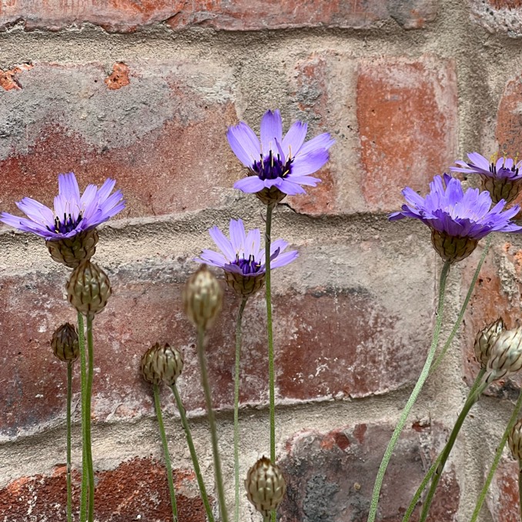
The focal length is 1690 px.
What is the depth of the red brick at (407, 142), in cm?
73.7
